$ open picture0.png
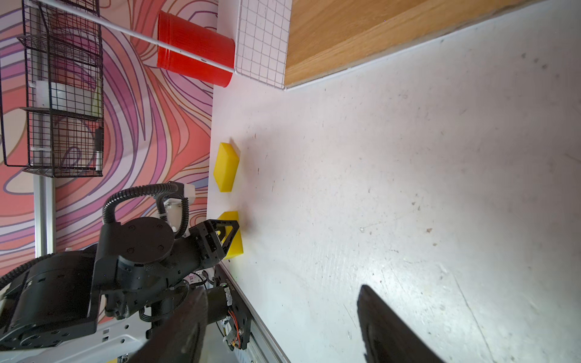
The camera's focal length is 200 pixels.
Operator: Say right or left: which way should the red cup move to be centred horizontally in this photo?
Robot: right
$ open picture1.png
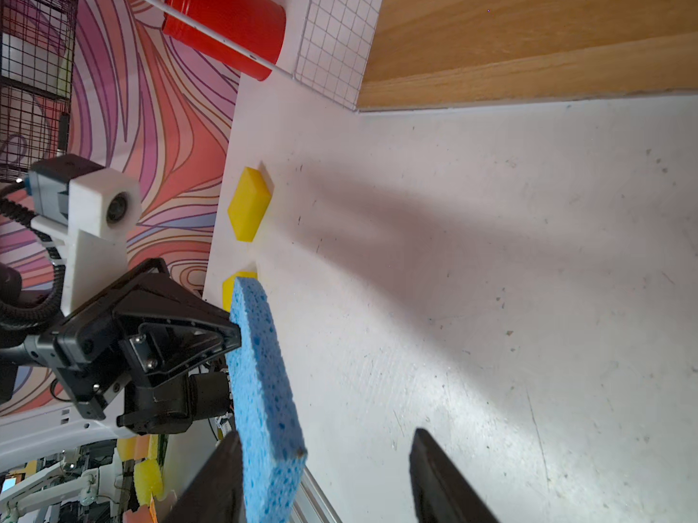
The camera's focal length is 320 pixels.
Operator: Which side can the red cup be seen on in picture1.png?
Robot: left
